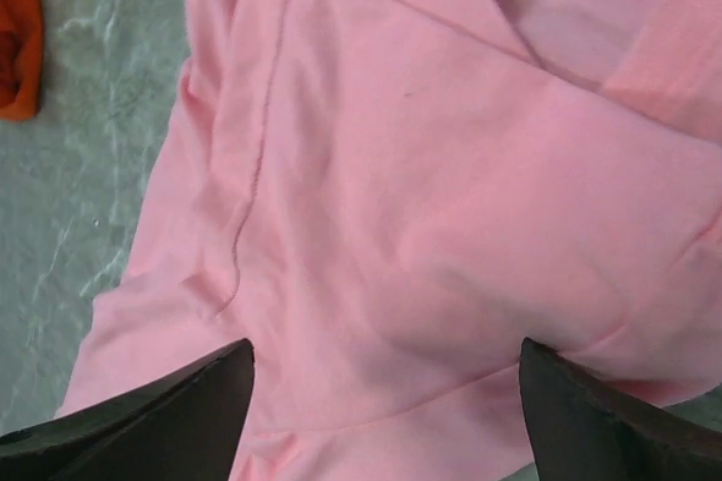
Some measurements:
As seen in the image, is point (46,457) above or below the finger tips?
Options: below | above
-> below
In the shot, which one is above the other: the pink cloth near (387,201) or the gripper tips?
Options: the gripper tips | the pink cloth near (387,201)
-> the pink cloth near (387,201)
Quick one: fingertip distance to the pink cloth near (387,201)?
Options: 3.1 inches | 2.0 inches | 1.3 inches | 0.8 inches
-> 2.0 inches
